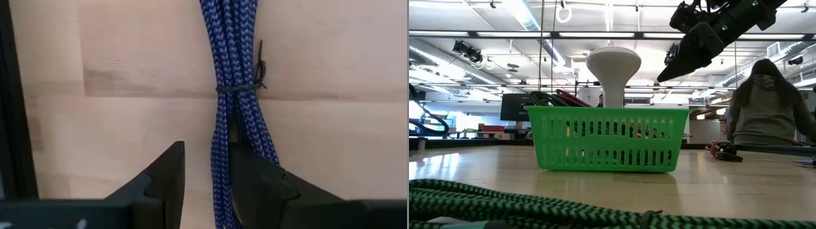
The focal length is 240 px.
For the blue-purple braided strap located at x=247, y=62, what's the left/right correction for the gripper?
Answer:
Right 0.5 in
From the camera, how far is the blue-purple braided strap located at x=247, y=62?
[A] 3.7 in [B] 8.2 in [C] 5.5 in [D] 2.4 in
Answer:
[A] 3.7 in
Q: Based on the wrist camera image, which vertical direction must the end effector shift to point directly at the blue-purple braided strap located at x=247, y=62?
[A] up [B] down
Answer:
[A] up
